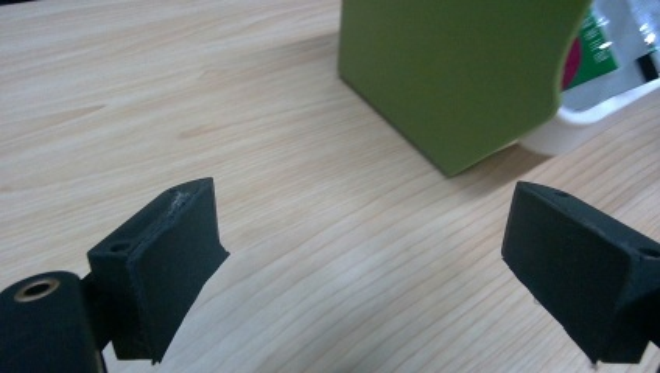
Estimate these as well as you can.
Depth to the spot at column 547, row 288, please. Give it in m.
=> It's about 0.075 metres away.
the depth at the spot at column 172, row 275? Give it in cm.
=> Its depth is about 6.7 centimetres.
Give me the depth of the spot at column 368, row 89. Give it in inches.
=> Roughly 8.7 inches from the viewpoint.
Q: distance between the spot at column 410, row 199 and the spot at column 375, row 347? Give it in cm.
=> About 7.8 centimetres apart.
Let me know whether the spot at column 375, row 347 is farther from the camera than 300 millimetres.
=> no
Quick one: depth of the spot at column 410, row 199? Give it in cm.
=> I'd estimate 18.0 centimetres.
